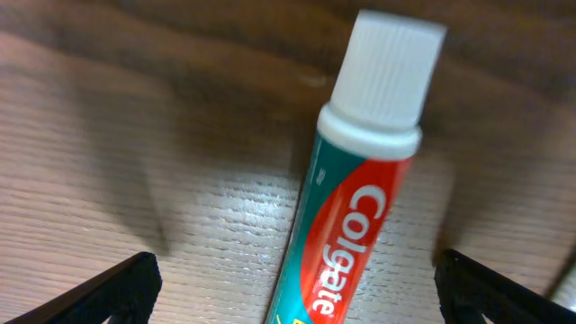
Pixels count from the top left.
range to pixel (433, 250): 9.6 cm
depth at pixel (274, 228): 9.5 cm
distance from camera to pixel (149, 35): 7.0 cm
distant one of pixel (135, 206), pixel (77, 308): Pixel (135, 206)
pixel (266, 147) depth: 8.2 cm
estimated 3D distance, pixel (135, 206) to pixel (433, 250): 9.9 cm
